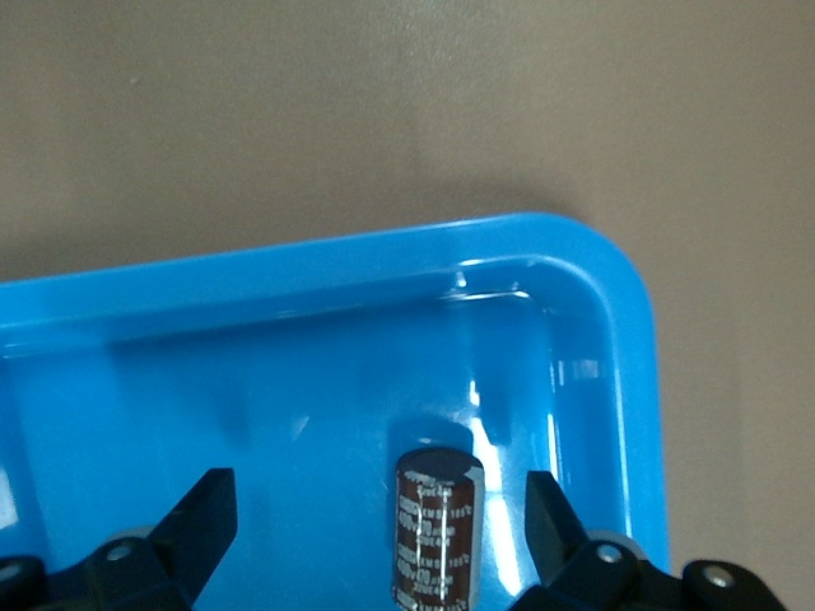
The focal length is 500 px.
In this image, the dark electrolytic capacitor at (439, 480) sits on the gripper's right.
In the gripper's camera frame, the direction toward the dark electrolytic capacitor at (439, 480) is up.
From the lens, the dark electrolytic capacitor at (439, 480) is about 5.9 inches away.
